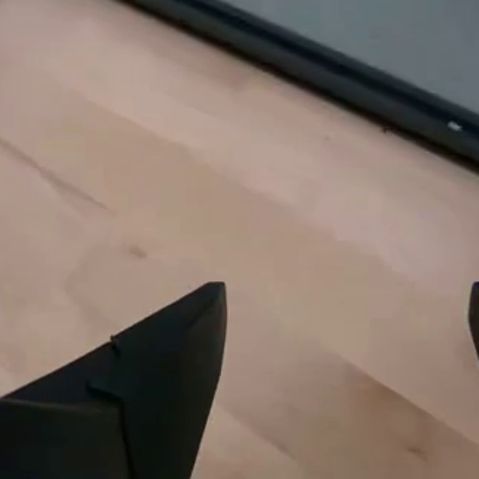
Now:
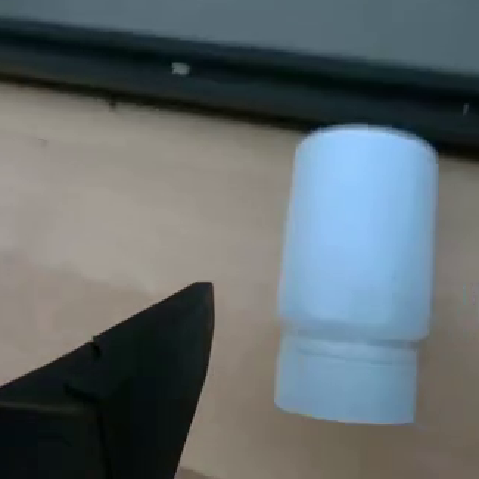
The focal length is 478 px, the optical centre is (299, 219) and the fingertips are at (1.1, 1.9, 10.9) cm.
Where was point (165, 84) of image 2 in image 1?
[438, 132]
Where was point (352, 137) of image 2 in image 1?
out of view
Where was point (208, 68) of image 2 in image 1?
[471, 131]
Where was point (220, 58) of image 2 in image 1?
out of view
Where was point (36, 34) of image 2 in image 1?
[353, 68]
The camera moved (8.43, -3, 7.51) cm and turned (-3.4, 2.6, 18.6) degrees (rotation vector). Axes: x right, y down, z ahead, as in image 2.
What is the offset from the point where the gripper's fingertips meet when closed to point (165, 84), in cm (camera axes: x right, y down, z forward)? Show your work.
Match in image 1: (438, 132)
Lens distortion: small
Without the rotation = (438, 132) rotated by (3.4, -2.6, -18.6) degrees = (377, 67)
Shift in x = 377 − 165 = 212 px
Pixels from centre = 377 − 299 = 78 px
Depth = (focal length × move right − pixels from centre × move ahead) ÷ shift = (478 × 8.43 − 78 × 7.51) ÷ 212 = (4029.54 − 585.78) ÷ 212 = 3443.76 ÷ 212 = 16.2 cm
Right of the camera = (x − centre x) × depth ÷ focal length = (165 − 299) × 16.2 ÷ 478 = -4.5 cm
Down from the camera = (y − centre y) × depth ÷ focal length = (84 − 219) × 16.2 ÷ 478 = -4.6 cm
Offset = (right, down, depth) − fingertips = (-4.5, -4.6, 16.2) − (1.1, 1.9, 10.9) = (-5.6, -6.5, 5.3) cm
Would the fingertips close on that exact spot? no
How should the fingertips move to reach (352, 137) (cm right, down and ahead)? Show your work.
Match in image 1: out of view, so can't triangulate
Estimated depth ≈ 13.0 cm
Right of the camera = (x − centre x) × depth ÷ focal length = (352 − 299) × 13.0 ÷ 478 = 1.4 cm
Down from the camera = (y − centre y) × depth ÷ focal length = (137 − 219) × 13.0 ÷ 478 = -2.2 cm
Offset = (right, down, depth) − fingertips = (1.4, -2.2, 13.0) − (1.1, 1.9, 10.9) = (0.3, -4.1, 2.1) cm
Would the fingertips close on that exact spot? no
